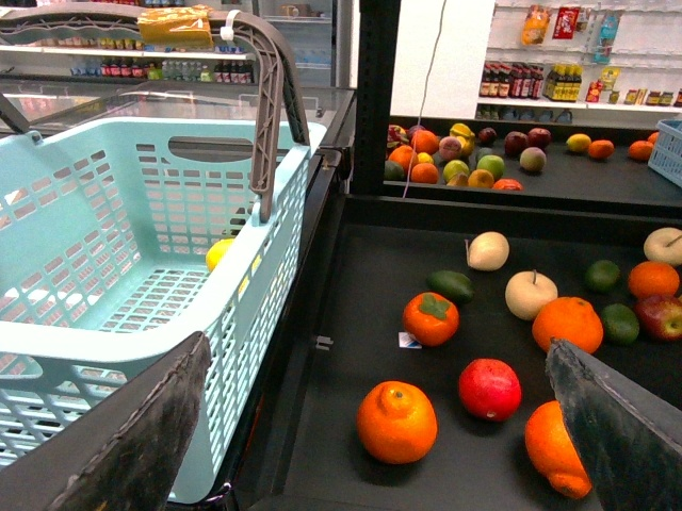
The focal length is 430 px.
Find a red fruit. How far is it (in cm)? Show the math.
Position in the image: (490, 390)
Endpoints: (458, 390), (521, 390)
Apparent span = 521 - 458 = 63 px
Real span: about 7.7 cm
Depth = focal length * real span / apparent span = 430 * 7.7 / 63 = 52.6 cm
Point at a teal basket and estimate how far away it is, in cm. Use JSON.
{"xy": [97, 245], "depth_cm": 47.1}
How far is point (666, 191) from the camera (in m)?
1.294
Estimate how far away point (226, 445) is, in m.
0.314
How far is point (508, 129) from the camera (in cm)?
165.9
